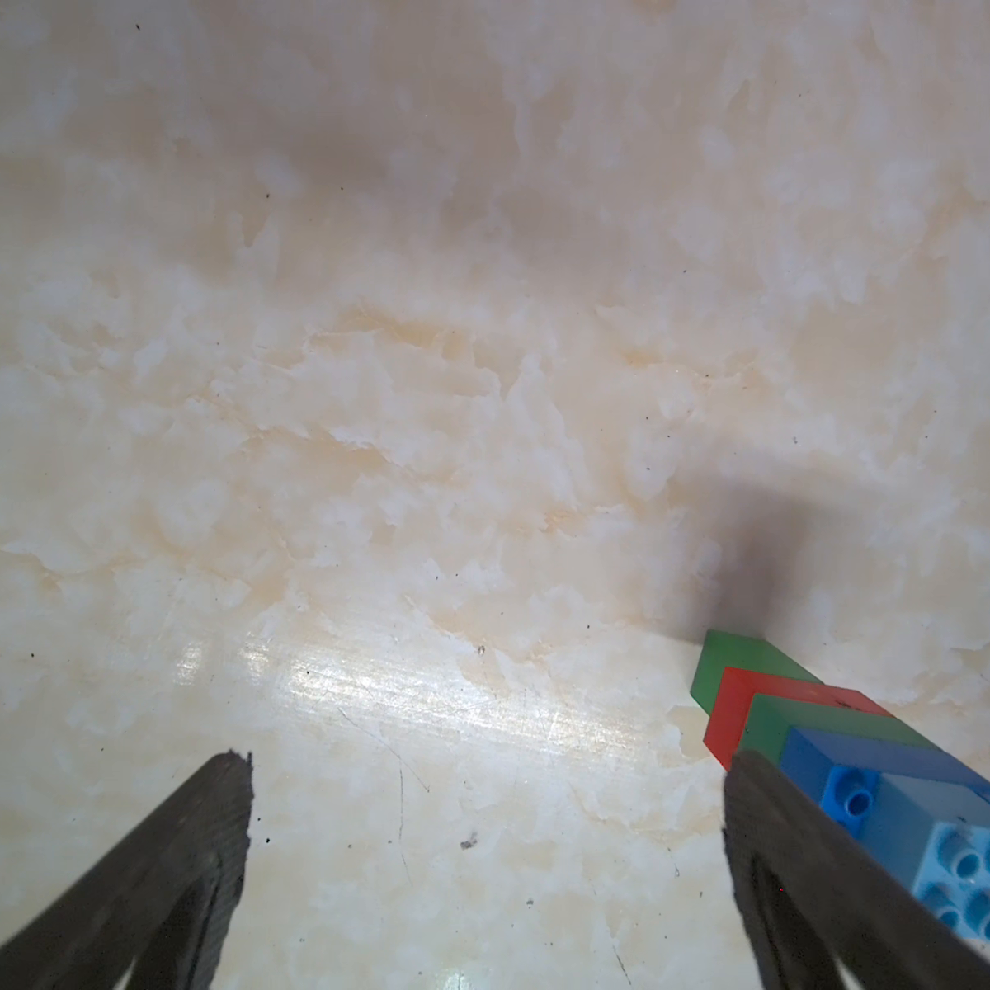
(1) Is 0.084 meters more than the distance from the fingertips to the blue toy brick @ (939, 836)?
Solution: no
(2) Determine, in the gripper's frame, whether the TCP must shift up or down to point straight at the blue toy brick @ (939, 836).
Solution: The gripper should go down.
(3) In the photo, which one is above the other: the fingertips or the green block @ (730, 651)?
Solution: The green block @ (730, 651) appears above the fingertips in the photo.
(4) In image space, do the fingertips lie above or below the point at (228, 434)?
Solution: In the picture, the fingertips are below the point at (228, 434).
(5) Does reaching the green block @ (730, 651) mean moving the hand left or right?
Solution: Easy: right.
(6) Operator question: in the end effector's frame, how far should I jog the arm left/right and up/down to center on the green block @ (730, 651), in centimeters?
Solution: Move 11 centimeters right and 9 centimeters down.
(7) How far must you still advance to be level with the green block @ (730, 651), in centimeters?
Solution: Approximately 13 centimeters.
